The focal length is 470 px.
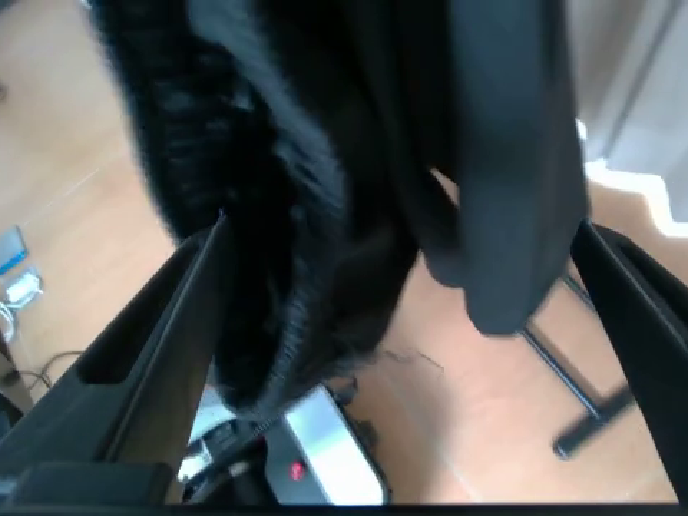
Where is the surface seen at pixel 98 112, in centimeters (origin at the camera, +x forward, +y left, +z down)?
(167.3, 85.7, -51.1)

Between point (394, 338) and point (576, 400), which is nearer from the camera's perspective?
point (576, 400)

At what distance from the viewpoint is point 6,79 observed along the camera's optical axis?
1.850 meters

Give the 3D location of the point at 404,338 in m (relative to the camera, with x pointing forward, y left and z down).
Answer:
(1.156, -0.156, 0.202)

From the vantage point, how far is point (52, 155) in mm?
1648

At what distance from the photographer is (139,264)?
4.629 ft

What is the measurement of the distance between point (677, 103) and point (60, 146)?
1807 mm

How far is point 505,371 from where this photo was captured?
1.065 meters

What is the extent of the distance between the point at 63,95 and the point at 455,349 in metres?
1.650

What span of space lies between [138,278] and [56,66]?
1015mm

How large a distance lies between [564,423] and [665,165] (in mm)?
636

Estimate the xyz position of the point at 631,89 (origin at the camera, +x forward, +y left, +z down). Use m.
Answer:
(0.874, -0.568, -0.333)

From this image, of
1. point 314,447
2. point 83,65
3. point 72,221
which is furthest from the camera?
point 83,65

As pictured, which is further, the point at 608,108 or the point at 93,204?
the point at 93,204

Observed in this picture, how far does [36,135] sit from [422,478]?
5.593ft

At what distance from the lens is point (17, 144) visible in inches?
67.24

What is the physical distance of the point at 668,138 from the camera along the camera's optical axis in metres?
0.935

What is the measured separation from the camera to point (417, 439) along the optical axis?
1068mm

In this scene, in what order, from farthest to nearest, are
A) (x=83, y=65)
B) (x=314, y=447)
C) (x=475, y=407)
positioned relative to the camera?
(x=83, y=65)
(x=475, y=407)
(x=314, y=447)

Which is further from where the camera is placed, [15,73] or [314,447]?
[15,73]

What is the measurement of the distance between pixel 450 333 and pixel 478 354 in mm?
82

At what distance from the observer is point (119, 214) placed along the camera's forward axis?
149.2cm

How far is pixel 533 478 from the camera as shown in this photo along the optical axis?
38.48 inches
